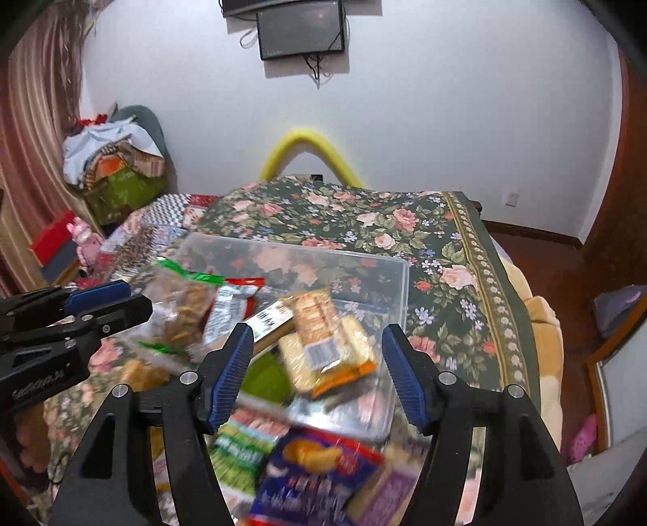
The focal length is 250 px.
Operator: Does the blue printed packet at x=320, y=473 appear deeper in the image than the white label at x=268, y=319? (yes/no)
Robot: No.
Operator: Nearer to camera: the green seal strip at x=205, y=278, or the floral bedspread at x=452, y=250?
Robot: I'd say the green seal strip.
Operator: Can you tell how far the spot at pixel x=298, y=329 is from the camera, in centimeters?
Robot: It's about 19.9 cm away.
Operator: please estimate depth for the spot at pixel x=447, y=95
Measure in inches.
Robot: It's about 34.0 in away.
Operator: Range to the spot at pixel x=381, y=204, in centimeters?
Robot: It's 56.7 cm away.
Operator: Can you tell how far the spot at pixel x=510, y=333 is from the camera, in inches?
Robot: Depth: 8.4 in.
